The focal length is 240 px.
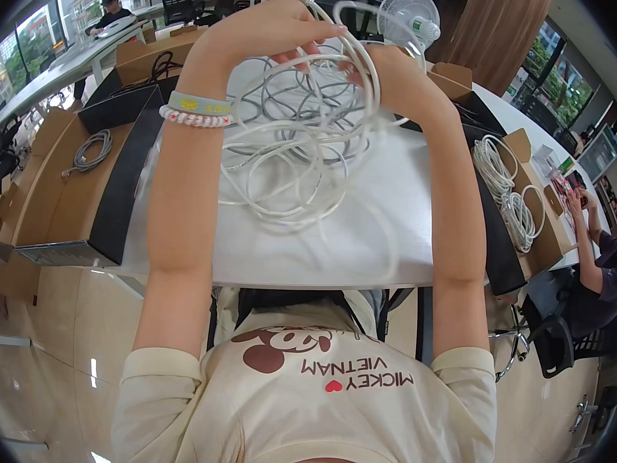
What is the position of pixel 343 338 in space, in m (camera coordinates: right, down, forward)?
(0.042, 0.126, 0.257)

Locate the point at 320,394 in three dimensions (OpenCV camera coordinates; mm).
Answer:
(13, 157, 189)

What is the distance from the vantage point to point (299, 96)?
45.4cm

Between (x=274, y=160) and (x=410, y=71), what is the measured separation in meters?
0.24

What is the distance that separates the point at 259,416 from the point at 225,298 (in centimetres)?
31.2

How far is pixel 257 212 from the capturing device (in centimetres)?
30.4

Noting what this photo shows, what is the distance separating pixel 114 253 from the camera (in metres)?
0.23

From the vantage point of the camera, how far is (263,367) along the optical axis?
0.20 m

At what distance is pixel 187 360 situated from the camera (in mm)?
171

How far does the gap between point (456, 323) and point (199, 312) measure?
0.28 m

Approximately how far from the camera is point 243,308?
1.210 ft

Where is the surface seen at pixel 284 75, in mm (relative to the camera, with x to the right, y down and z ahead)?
(-58, -400, 512)

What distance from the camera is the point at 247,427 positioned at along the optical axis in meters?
0.14

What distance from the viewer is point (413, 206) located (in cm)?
35.6

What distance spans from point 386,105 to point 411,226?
20.0cm

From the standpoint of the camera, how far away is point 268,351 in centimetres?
21.6
